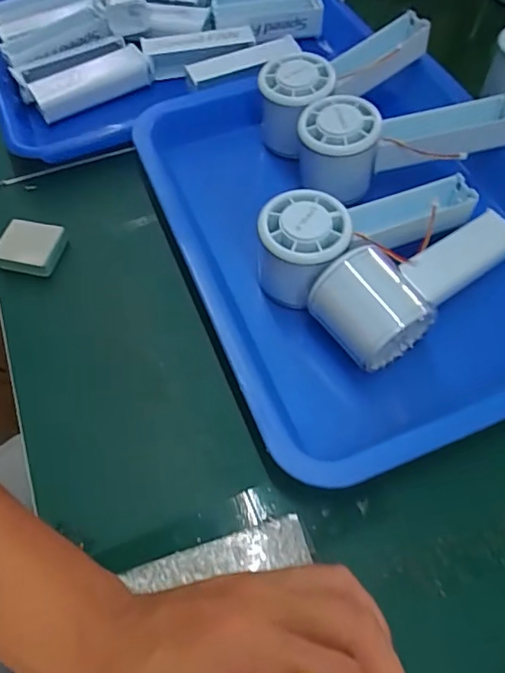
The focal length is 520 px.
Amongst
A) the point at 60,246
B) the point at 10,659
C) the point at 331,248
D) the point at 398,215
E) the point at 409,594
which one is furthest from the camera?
the point at 60,246

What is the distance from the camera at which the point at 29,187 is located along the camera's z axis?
42.7cm

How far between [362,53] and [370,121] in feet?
0.346

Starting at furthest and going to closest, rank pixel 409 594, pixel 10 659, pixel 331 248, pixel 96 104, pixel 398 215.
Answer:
pixel 96 104 > pixel 398 215 > pixel 331 248 > pixel 409 594 > pixel 10 659

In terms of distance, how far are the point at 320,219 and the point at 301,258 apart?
0.030 m

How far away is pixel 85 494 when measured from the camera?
0.293m

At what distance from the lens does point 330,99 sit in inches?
14.83

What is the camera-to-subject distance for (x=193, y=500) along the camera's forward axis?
295 mm

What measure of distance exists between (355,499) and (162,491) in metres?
0.110

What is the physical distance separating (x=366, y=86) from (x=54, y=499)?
1.253ft

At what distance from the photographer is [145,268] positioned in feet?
1.236

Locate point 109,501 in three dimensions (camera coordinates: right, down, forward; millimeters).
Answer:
(-80, 92, 293)

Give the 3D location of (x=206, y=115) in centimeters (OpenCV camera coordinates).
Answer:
(-3.8, -18.2, 43.1)

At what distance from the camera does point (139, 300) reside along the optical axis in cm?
36.0

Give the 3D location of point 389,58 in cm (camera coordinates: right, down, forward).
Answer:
(10.8, -22.0, 41.4)

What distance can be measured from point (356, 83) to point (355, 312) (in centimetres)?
21.8

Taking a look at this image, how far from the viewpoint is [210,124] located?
1.427 ft

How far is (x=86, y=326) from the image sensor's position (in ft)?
1.157

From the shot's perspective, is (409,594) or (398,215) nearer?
(409,594)

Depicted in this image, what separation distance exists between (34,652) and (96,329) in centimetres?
18.9

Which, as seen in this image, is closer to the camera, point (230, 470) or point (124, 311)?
point (230, 470)

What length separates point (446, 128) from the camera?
374mm

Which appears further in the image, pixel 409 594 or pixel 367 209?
pixel 367 209
